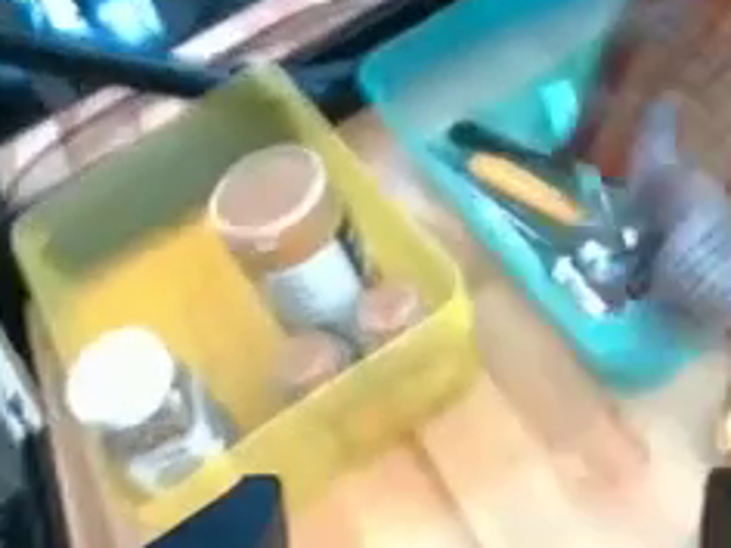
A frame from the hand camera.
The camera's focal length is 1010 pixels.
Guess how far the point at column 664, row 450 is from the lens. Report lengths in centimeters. 43.5
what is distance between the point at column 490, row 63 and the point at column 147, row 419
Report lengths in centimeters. 33.1
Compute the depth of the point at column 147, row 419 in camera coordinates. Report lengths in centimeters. 42.1
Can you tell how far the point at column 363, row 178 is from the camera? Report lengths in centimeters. 53.5
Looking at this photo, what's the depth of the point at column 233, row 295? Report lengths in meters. 0.601
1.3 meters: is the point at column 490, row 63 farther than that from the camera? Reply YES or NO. NO.
